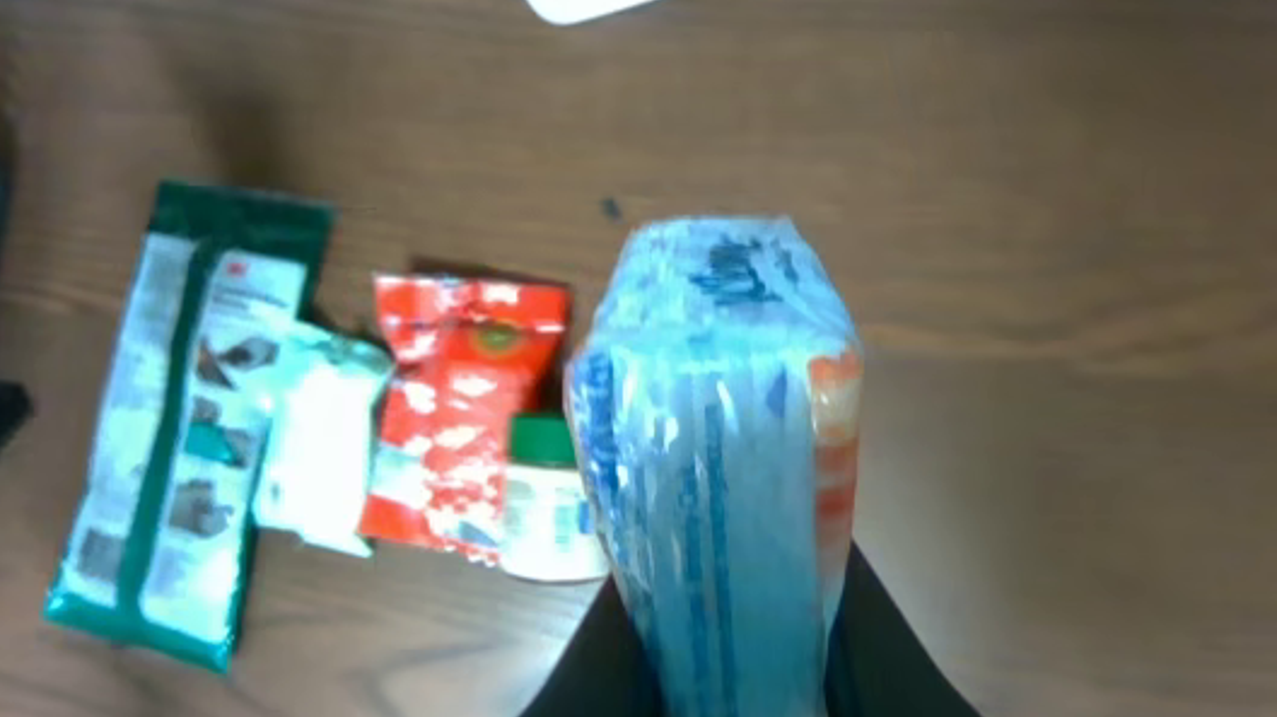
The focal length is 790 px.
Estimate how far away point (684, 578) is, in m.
0.06
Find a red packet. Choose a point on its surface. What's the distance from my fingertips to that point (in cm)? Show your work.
Where the fingertips would meet: at (720, 595), depth ~ 9.5 cm
Red packet: at (474, 331), depth ~ 45.8 cm
Forward = object depth - fingertip depth = 45.8 - 9.5 = 36.3 cm
Right of the fingertips ~ -14.5 cm
Down from the fingertips ~ -2.1 cm
Distance = sqrt(forward**2 + right**2 + down**2) = sqrt(36.3**2 + (-14.5)**2 + (-2.1)**2) = 39.1 cm
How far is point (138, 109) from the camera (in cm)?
54.6
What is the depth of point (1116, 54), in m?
0.43
